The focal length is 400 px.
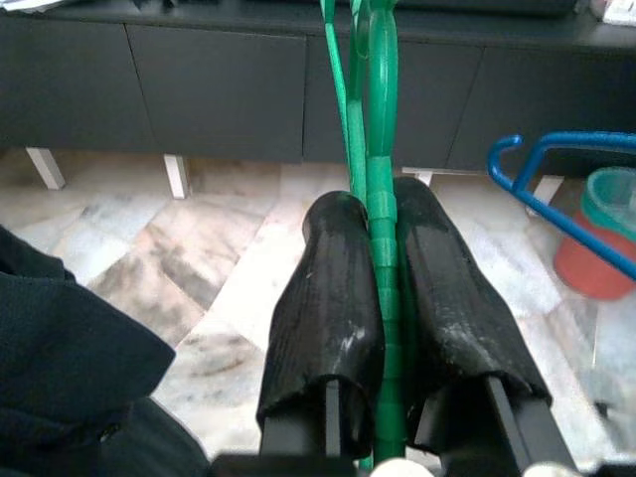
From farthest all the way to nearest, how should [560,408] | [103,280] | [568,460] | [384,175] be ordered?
[103,280]
[560,408]
[384,175]
[568,460]

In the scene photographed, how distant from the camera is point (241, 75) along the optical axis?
86.9 centimetres

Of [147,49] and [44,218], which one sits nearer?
[147,49]

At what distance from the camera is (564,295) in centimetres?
103.5

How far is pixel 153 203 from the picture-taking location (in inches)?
47.62

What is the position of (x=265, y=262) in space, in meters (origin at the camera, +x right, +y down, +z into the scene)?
(-0.137, 0.085, 1.066)

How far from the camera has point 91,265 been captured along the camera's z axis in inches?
40.69

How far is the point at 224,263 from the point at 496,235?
79.9 centimetres

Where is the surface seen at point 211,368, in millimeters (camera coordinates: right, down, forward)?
(-228, 295, 853)

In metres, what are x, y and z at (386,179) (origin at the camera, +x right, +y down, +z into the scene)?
(0.014, -0.011, 0.082)

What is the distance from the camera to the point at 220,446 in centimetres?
74.6

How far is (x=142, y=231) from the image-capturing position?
3.698 feet

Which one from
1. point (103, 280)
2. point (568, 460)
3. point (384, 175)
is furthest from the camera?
point (103, 280)

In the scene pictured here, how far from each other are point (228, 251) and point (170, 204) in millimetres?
274

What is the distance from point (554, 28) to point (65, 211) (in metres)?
1.37

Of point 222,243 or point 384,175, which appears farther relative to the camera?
point 222,243

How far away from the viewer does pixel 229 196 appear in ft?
4.09

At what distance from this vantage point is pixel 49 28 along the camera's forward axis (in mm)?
823

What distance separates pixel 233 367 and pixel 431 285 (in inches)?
34.20

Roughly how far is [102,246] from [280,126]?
0.59m

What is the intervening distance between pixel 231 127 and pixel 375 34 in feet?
3.03

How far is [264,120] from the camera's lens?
0.94 m
